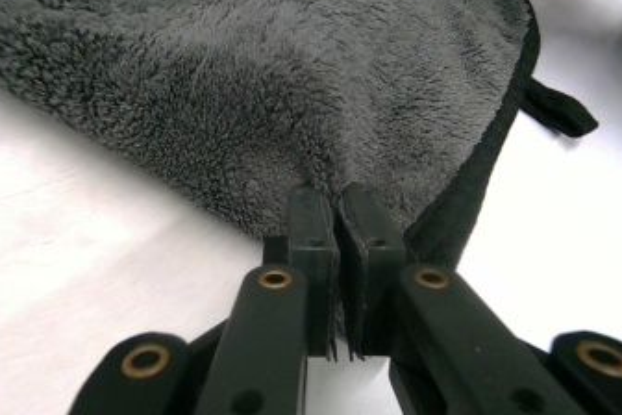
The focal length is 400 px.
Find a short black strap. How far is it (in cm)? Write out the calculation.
Location: (548, 104)
Edges: (552, 126), (567, 94)
Apparent size = √((567 − 552)² + (126 − 94)²) = 35 px
Physical size ≈ 1.6 cm
Depth = focal length × physical size / apparent size = 400 × 1.6 / 35 = 18.3 cm
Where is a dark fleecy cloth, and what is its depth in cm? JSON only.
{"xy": [265, 80], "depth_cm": 10.3}
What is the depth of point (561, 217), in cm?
15.3
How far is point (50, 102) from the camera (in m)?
0.097
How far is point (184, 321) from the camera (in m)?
0.107
